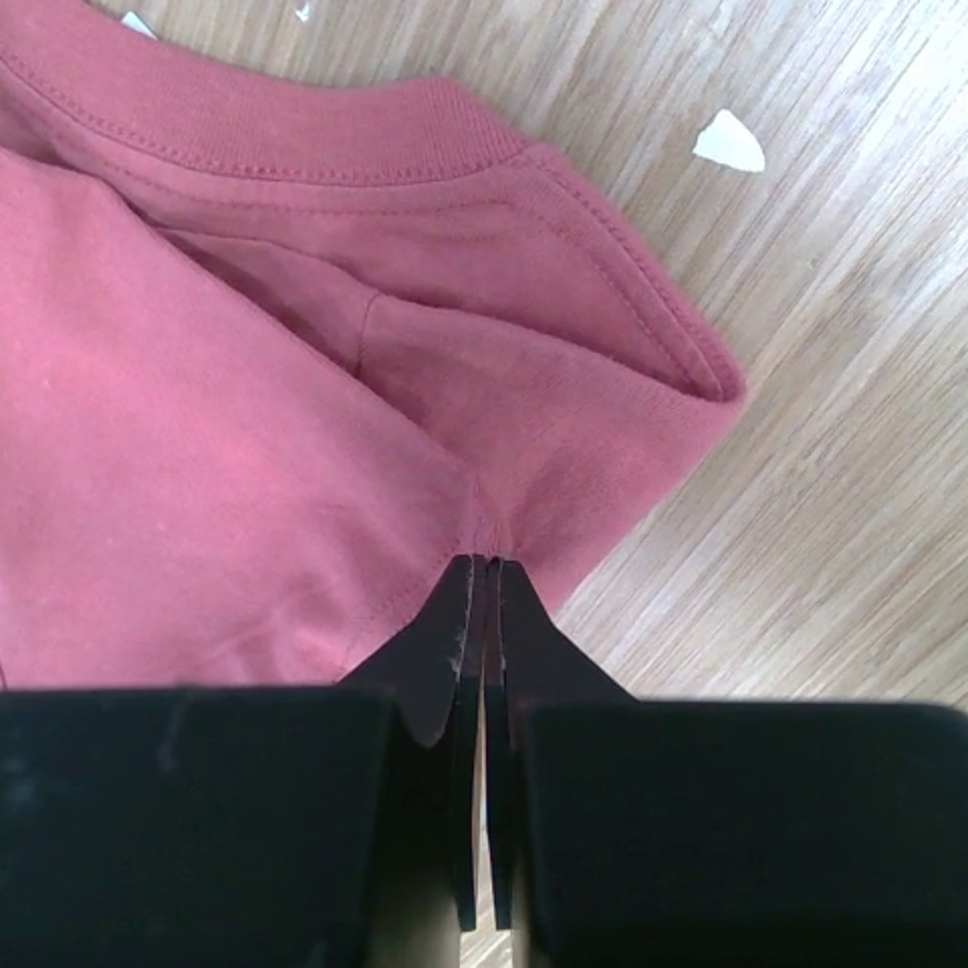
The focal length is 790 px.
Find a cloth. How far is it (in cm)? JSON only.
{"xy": [156, 406], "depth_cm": 18.6}
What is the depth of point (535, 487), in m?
0.182
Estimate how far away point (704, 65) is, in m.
0.148
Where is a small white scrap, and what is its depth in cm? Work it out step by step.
Position in the image: (729, 138)
Edge pixels: (706, 126), (752, 172)
Apparent size = √((752 - 706)² + (172 - 126)²) = 65 px
Physical size ≈ 1.3 cm
Distance = focal length · physical size / apparent size = 790 · 1.3 / 65 = 15.8 cm
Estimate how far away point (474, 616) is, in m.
0.113
